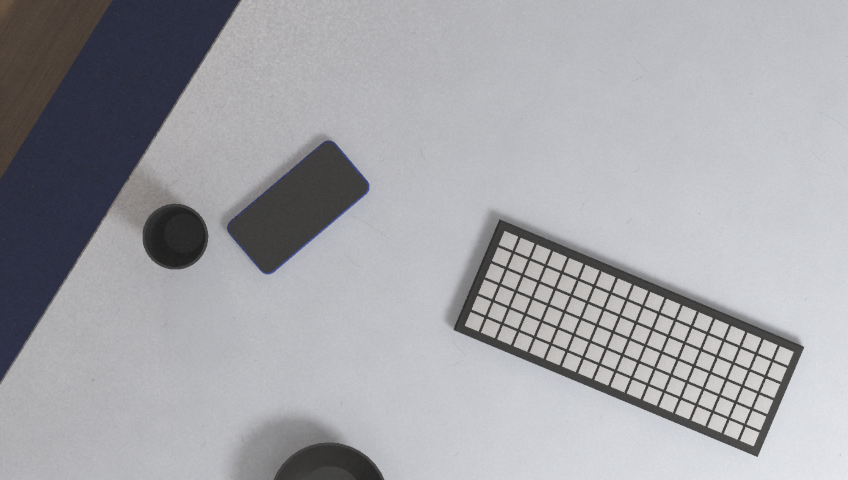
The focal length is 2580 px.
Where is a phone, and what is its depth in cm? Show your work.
Location: (298, 207)
Edges: (245, 252), (351, 162)
Span in the image = sqrt((351 - 245)^2 + (252 - 162)^2) = 139 px
Real span: about 15.2 cm
Depth = focal length * real span / span in the image = 2580 * 15.2 / 139 = 282.1 cm
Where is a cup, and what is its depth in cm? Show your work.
Location: (175, 236)
Edges: (175, 204), (175, 269)
Span in the image = 269 - 204 = 65 px
Real span: about 7.1 cm
Depth = focal length * real span / span in the image = 2580 * 7.1 / 65 = 281.8 cm
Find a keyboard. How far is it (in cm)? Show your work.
Location: (628, 338)
Edges: (476, 274), (780, 401)
Span in the image = sqrt((780 - 476)^2 + (401 - 274)^2) = 329 px
Real span: about 35.8 cm
Depth = focal length * real span / span in the image = 2580 * 35.8 / 329 = 280.7 cm
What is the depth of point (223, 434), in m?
2.81
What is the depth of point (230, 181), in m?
2.80
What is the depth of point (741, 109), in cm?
279.5
